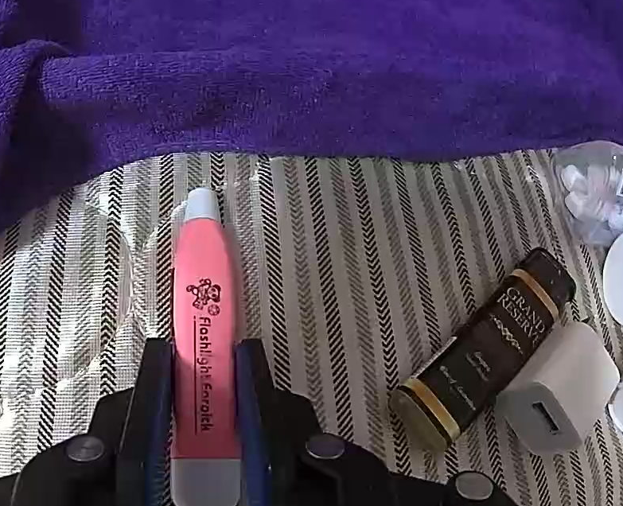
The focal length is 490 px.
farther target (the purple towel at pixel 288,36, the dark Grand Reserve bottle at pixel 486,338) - the purple towel
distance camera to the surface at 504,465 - 132 mm
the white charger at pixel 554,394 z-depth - 120 mm
